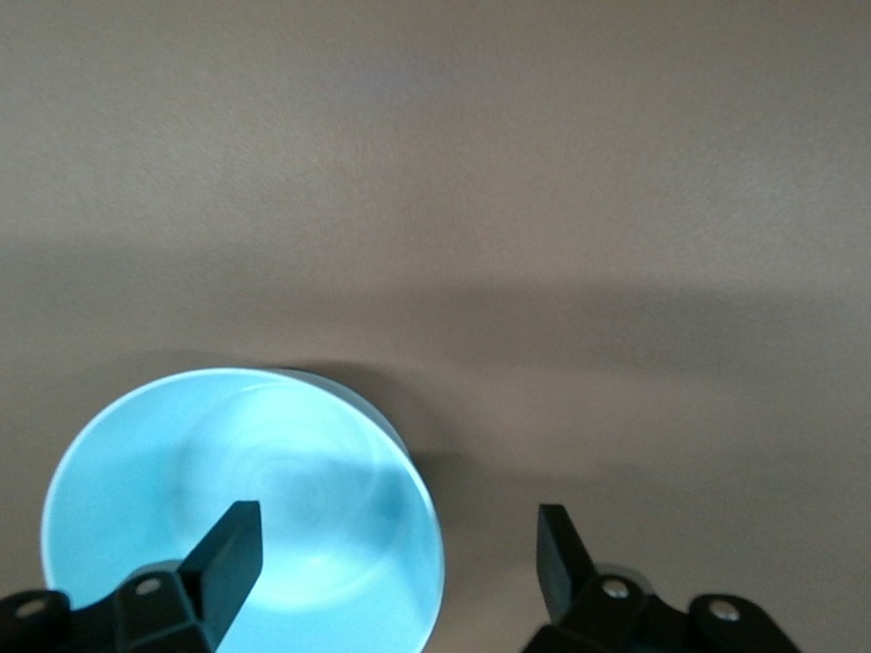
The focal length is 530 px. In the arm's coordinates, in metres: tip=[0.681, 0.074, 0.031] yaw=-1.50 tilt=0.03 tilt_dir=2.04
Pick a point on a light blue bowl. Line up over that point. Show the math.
Light blue bowl: pixel (195, 442)
Spot straight below the gripper: (409, 490)
Gap right in the picture: about -0.078 m
Gap up in the picture: about 0.016 m
Picture right, in the arm's axes = (cos(yaw), sin(yaw)) = (cos(-1.50), sin(-1.50)) = (0.071, -0.997)
Picture up, in the arm's axes = (-sin(yaw), cos(yaw)) = (0.997, 0.071)
Move = gap right * picture right + gap up * picture up = -0.078 * (0.071, -0.997) + 0.016 * (0.997, 0.071) = (0.010, 0.079) m
Goal = tip + move = (0.681, 0.074) + (0.010, 0.079) = (0.691, 0.153) m
Distance to move = sqrt(0.010^2 + 0.079^2) = 0.080 m
Lined up before moving (within 0.02 m)? 0.080 >= 0.02, so no
